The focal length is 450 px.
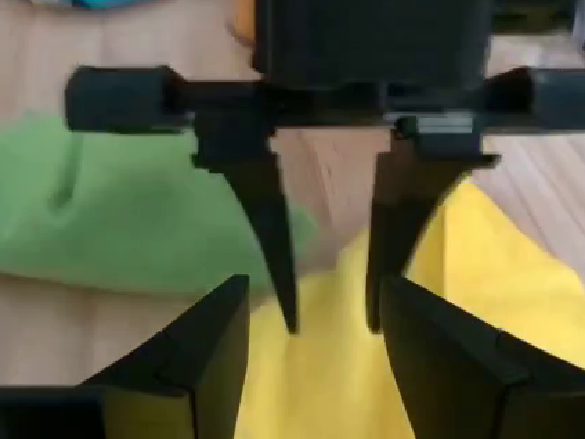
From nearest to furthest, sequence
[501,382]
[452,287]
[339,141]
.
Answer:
[501,382] < [452,287] < [339,141]

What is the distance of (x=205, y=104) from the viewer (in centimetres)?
14.9

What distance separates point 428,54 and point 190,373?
0.08m

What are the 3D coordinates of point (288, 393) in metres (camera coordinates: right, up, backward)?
(-0.002, -0.082, -0.212)

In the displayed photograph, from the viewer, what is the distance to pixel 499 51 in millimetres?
472

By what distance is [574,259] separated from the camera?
31.7 cm

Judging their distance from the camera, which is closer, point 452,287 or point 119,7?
point 452,287

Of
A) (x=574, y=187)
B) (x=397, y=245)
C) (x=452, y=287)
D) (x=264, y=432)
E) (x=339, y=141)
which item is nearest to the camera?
(x=397, y=245)

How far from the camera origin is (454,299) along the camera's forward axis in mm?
257

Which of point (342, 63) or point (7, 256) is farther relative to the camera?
point (7, 256)

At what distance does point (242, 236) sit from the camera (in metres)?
0.23

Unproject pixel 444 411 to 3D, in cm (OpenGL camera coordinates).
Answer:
(2.6, -3.3, -7.7)

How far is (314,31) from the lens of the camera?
3.86 inches

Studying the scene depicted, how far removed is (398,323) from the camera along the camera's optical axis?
0.10m

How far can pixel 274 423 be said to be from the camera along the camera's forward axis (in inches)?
7.99

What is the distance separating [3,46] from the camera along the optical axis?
0.975 ft

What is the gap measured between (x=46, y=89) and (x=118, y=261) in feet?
0.52

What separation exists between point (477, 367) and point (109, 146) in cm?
21.0

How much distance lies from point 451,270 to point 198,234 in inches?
5.90

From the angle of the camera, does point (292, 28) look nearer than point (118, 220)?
Yes

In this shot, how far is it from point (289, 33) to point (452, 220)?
8.63 inches

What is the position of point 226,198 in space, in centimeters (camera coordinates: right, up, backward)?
(-3.6, 1.1, -23.9)

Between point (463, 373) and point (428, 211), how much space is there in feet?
0.33
